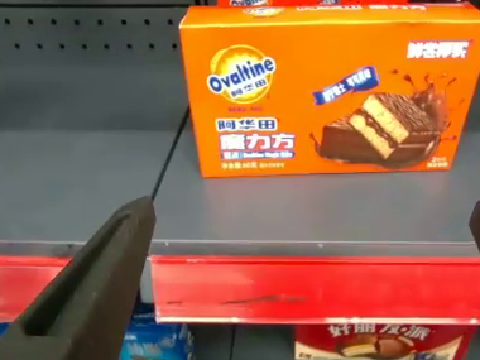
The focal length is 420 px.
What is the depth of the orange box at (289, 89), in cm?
31.2
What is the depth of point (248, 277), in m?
0.256
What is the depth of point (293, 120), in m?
0.315
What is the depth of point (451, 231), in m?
0.270
